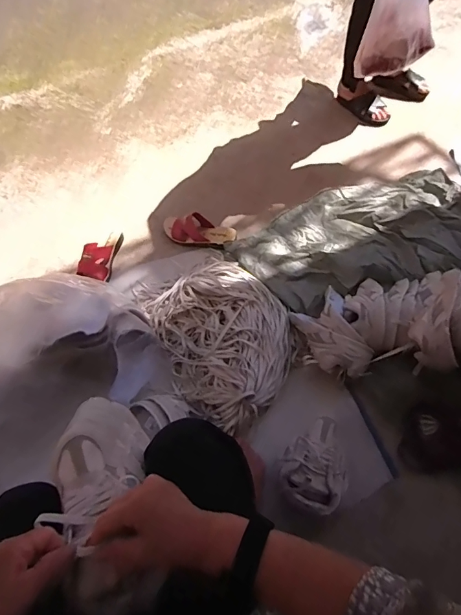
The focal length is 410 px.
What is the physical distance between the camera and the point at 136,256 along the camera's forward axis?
1.22m

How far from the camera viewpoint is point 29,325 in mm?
832

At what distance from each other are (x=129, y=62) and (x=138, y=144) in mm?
536

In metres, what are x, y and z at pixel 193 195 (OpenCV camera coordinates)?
(-0.116, -0.355, 1.319)

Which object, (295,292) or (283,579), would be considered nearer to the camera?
(283,579)

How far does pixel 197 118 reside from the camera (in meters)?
1.55

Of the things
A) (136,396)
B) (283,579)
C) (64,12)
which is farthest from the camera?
(64,12)

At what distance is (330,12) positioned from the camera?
1.91 metres

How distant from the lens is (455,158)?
1.38m

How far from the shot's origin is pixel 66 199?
134.5cm

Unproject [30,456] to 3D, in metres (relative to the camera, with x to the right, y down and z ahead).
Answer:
(-0.441, 0.327, 0.912)

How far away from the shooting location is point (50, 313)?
849 mm

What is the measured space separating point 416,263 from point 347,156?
19.96 inches

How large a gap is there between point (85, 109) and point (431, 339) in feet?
4.82

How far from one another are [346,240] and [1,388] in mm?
940

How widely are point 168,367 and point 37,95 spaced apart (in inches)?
51.76

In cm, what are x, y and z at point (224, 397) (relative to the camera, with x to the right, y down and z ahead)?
(-1.4, 20.0, 92.4)

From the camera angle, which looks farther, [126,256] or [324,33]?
[324,33]

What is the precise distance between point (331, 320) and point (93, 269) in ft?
2.14

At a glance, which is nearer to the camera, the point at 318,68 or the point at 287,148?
the point at 287,148

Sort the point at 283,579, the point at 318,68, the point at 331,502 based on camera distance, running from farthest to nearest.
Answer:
the point at 318,68 → the point at 331,502 → the point at 283,579

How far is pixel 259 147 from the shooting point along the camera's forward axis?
143.1 centimetres

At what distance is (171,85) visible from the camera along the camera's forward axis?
1647 millimetres
